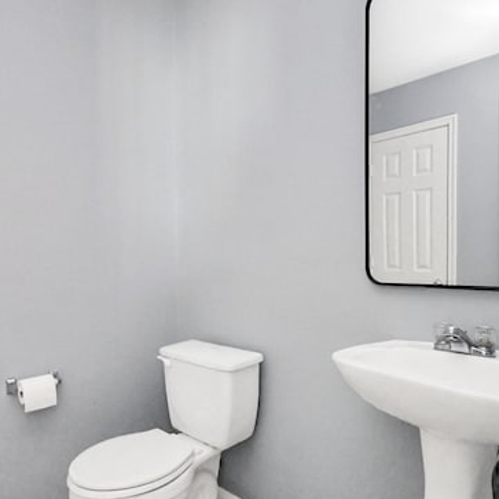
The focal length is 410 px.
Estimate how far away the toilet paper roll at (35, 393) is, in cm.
160.7
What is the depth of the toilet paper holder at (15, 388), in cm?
160.6
